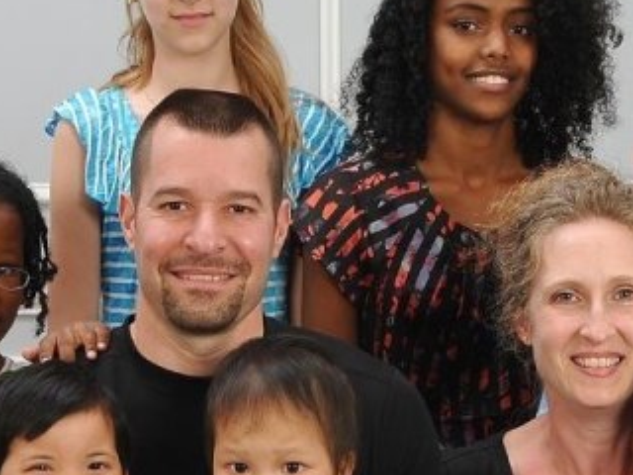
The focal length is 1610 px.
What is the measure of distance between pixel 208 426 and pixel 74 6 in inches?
85.5

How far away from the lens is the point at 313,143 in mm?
2895

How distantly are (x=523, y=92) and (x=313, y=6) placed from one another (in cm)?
129

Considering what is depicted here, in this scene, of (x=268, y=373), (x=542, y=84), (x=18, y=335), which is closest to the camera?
(x=268, y=373)

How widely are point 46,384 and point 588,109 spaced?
123 cm

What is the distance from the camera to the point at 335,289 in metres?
2.67

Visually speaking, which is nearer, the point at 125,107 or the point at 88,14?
the point at 125,107

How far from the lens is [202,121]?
7.38 feet

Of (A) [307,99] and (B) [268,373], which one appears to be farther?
(A) [307,99]

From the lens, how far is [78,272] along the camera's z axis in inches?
110

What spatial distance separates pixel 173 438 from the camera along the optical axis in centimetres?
223

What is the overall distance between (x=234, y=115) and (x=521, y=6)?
665 mm

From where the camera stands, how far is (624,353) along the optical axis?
2176 millimetres

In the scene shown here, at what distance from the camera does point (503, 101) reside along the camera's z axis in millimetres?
2684

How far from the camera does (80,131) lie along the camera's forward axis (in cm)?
282

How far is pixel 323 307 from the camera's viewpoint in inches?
106

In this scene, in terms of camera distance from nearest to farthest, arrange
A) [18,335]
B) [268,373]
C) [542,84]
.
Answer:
[268,373] → [542,84] → [18,335]

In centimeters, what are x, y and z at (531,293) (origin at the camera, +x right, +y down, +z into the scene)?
(30, 8, 227)

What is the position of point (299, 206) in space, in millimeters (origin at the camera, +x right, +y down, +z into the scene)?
(-28, -51, 2715)

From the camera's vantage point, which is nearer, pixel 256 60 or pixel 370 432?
pixel 370 432

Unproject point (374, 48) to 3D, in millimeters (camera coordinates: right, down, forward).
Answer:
(103, -331, 2853)

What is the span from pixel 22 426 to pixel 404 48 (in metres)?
1.08

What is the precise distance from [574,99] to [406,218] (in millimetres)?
406
